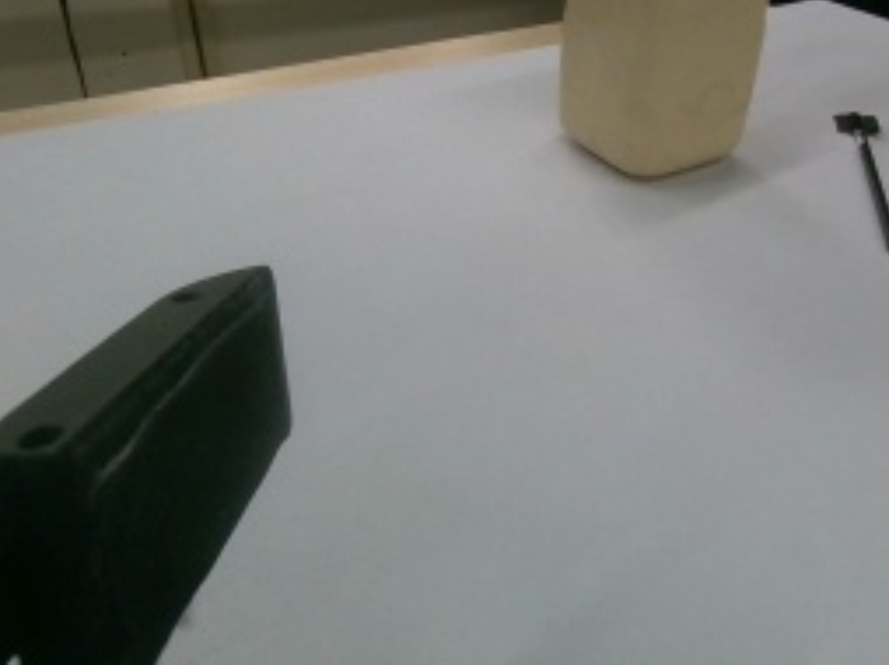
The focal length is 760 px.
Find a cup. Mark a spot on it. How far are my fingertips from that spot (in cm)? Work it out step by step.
Where the fingertips would meet: at (630, 289), depth ≈ 11.2 cm
Cup: at (666, 43), depth ≈ 34.4 cm
Forward = object depth - fingertip depth = 34.4 - 11.2 = 23.2 cm
Right of the fingertips ≈ 3.9 cm
Down from the fingertips ≈ -9.8 cm
Distance = √(forward² + right² + down²) = √(23.2² + 3.9² + (-9.8)²) = 25.5 cm
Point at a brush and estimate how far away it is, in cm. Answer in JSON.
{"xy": [873, 176], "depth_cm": 40.5}
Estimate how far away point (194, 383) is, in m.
0.07
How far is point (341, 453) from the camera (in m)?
0.23
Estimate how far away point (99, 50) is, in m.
1.31
